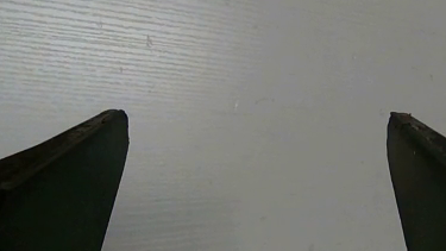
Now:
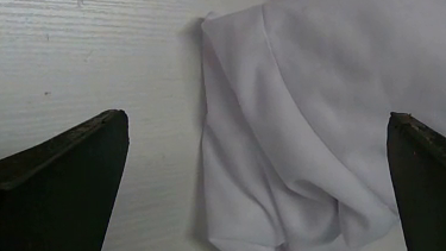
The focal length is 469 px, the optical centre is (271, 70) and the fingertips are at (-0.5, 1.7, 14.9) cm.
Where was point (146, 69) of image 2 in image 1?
[199, 102]
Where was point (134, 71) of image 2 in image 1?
[189, 104]
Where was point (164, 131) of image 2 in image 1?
[212, 158]
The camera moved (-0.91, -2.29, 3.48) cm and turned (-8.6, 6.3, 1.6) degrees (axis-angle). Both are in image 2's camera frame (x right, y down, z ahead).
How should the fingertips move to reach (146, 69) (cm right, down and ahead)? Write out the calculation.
Match in image 1: (199, 102)
Lens distortion: small
Corrected for the turn = (199, 102) rotated by (8.6, -6.3, -1.6) degrees = (145, 34)
Shift in y = 34 − 69 = -35 px
Pixels from centre = 34 − 70 = -36 px
Depth = (focal length × move down − pixels from centre × move ahead) ÷ shift = (469 × (-2.29) − (-36) × 3.48) ÷ (-35) = (-1074.01 − (-125.28)) ÷ (-35) = -948.73 ÷ (-35) = 27.1 cm
Right of the camera = (x − centre x) × depth ÷ focal length = (146 − 271) × 27.1 ÷ 469 = -7.2 cm
Down from the camera = (y − centre y) × depth ÷ focal length = (69 − 70) × 27.1 ÷ 469 = -0.1 cm
Offset = (right, down, depth) − fingertips = (-7.2, -0.1, 27.1) − (-0.5, 1.7, 14.9) = (-6.7, -1.8, 12.2) cm
Would closing now pinch that exact spot? no
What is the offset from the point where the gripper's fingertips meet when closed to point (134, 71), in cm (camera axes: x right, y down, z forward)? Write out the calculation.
Match in image 1: (189, 104)
Lens distortion: small
Corrected for the turn = (189, 104) rotated by (8.6, -6.3, -1.6) degrees = (135, 36)
Shift in y = 36 − 71 = -35 px
Pixels from centre = 36 − 70 = -34 px
Depth = (focal length × move down − pixels from centre × move ahead) ÷ shift = (469 × (-2.29) − (-34) × 3.48) ÷ (-35) = (-1074.01 − (-118.32)) ÷ (-35) = -955.69 ÷ (-35) = 27.3 cm
Right of the camera = (x − centre x) × depth ÷ focal length = (134 − 271) × 27.3 ÷ 469 = -8.0 cm
Down from the camera = (y − centre y) × depth ÷ focal length = (71 − 70) × 27.3 ÷ 469 = 0.1 cm
Offset = (right, down, depth) − fingertips = (-8.0, 0.1, 27.3) − (-0.5, 1.7, 14.9) = (-7.5, -1.6, 12.4) cm
Would closing now pinch that exact spot? no
